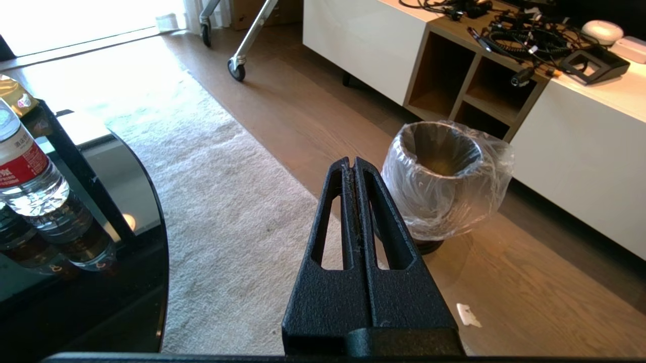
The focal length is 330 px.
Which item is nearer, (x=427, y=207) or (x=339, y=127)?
(x=427, y=207)

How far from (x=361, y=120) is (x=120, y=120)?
92.7cm

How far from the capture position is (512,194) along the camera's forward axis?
1.10m

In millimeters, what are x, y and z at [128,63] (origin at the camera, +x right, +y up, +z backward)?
(-901, 588, -1518)

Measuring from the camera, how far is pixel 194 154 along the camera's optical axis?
3.749 ft

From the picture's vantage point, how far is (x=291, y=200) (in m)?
1.03

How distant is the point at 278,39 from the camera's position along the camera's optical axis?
5.850 feet

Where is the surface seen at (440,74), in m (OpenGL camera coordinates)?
(0.425, 0.415, -1.184)

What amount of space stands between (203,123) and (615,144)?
1244 mm

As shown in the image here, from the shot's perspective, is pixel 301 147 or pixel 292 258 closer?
pixel 292 258

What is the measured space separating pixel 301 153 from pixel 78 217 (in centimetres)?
81.7

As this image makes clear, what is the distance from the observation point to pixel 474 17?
101.3 cm

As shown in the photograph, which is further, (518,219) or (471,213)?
(518,219)

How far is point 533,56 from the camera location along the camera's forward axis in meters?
0.83

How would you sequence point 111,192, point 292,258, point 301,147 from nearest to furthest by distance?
1. point 111,192
2. point 292,258
3. point 301,147

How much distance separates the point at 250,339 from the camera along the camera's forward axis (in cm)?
75.3

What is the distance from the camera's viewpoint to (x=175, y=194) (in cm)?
101.8

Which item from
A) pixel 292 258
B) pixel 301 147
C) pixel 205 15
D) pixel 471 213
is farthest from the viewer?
pixel 205 15

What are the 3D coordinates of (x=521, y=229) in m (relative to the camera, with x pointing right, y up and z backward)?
(0.612, -0.122, -1.011)

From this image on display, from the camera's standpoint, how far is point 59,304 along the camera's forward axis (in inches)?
13.71

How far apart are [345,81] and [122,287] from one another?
132.9 centimetres

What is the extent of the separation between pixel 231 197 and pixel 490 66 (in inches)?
33.92

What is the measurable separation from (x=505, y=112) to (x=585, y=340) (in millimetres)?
612
